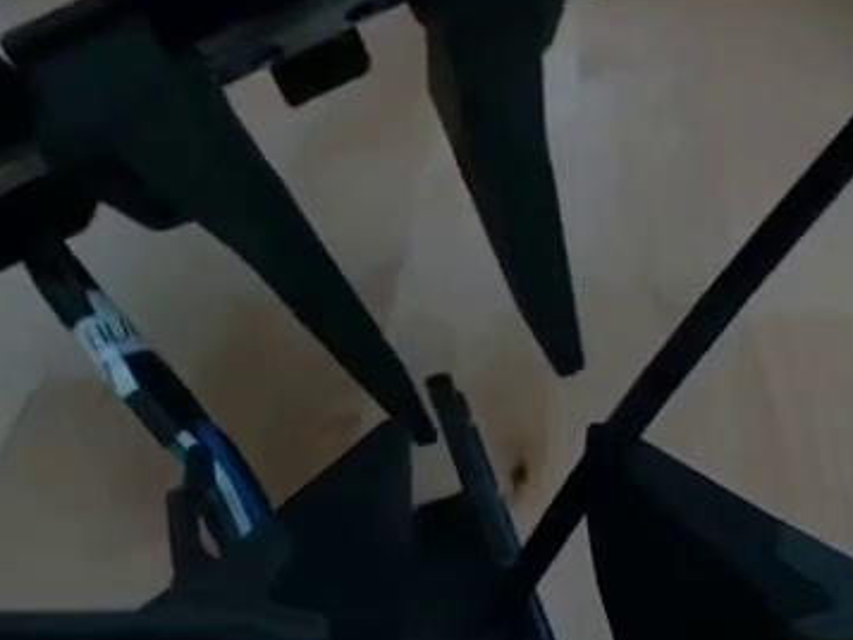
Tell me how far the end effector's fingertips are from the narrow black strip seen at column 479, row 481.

48 mm

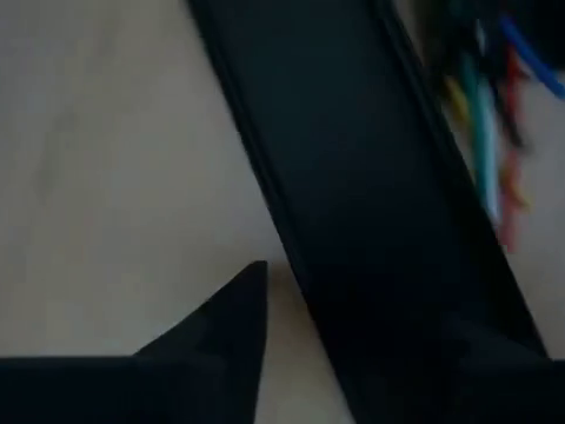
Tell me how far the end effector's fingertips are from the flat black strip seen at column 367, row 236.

23 mm

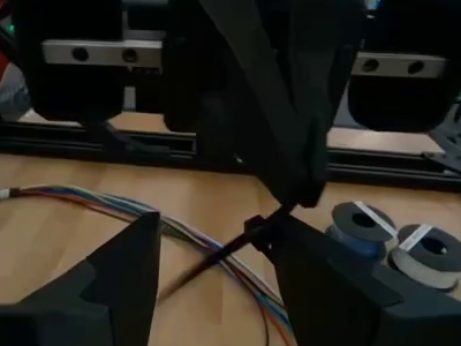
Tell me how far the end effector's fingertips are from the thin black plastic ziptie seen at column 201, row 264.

286 mm

